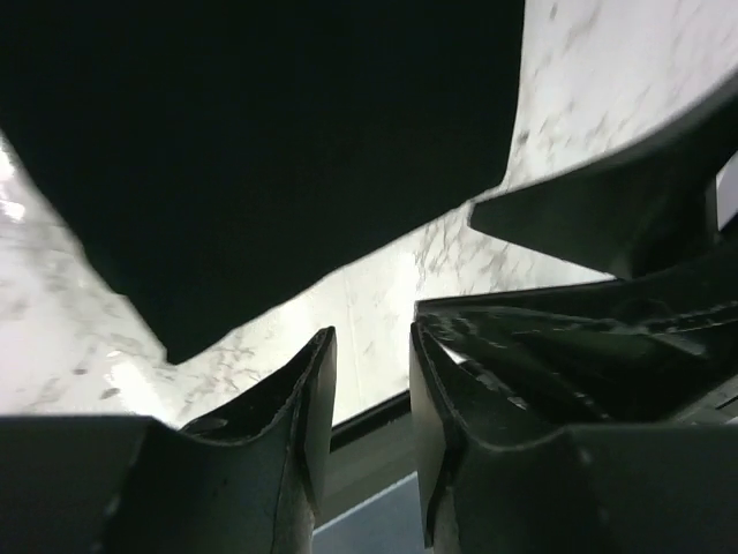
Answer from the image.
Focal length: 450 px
depth diff pixel x=702, y=85 - pixel x=650, y=170 (m) = 0.267
depth diff pixel x=147, y=371 - pixel x=565, y=377 (m) = 0.140
depth diff pixel x=68, y=140 - pixel x=296, y=416 (m) = 0.120
pixel x=251, y=404 distance to camera (m) = 0.084
dist pixel x=68, y=140 to pixel x=702, y=85 (m) = 0.521
